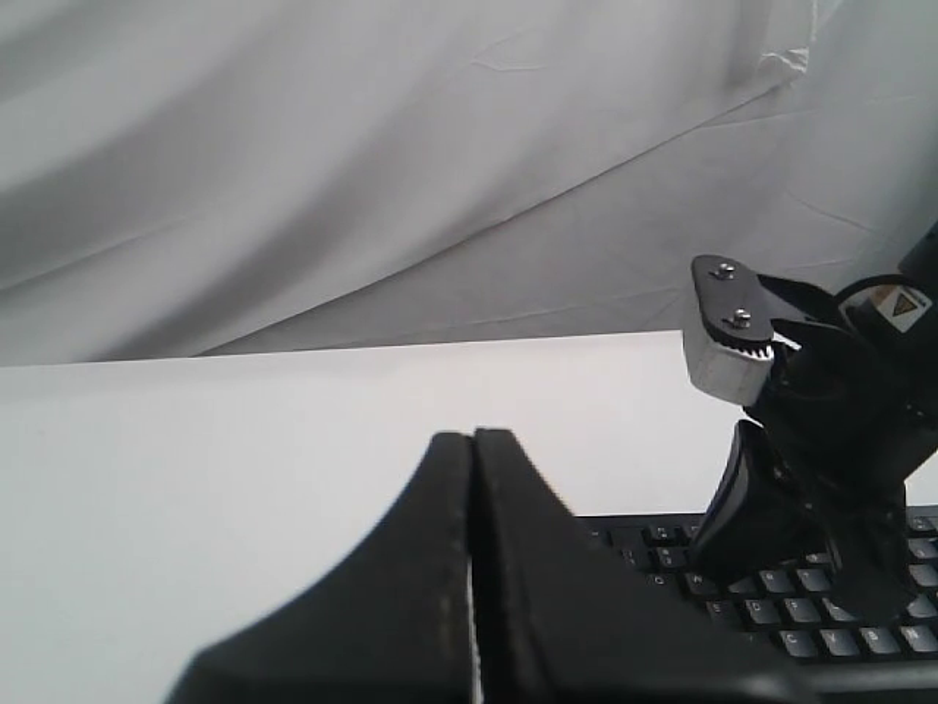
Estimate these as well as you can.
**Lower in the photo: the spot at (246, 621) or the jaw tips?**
The spot at (246, 621) is lower in the photo.

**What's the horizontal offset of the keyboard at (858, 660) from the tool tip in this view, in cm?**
From here, 12.8cm right.

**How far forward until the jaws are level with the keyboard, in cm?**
Roughly 8.5cm.

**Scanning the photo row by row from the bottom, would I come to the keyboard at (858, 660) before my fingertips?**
Yes.

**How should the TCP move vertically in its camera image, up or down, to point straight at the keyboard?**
Go down to aim at the keyboard.

